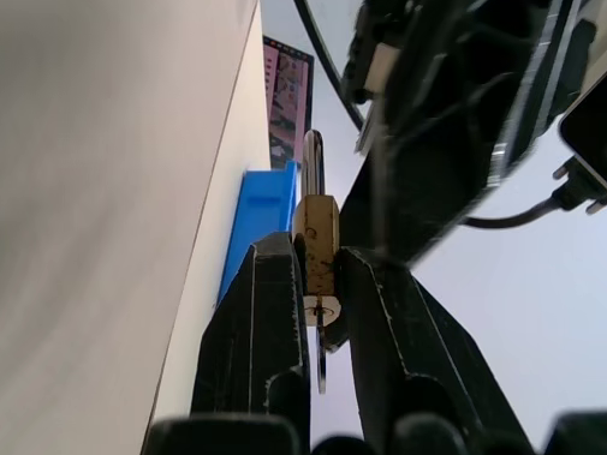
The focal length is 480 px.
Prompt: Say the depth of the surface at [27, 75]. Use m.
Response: From where the picture was taken, the surface at [27, 75] is about 0.152 m away.

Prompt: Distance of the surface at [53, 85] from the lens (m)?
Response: The surface at [53, 85] lies at roughly 0.167 m from the camera.

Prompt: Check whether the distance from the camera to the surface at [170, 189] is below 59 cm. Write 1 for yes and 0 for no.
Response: 1

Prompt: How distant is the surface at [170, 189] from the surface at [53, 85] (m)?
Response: Straight-line distance, the surface at [53, 85] to the surface at [170, 189]: 0.147 m.

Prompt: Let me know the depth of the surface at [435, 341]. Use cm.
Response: The camera is separated from the surface at [435, 341] by 6.8 cm.

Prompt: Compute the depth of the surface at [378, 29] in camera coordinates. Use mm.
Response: From where the picture was taken, the surface at [378, 29] is about 103 mm away.

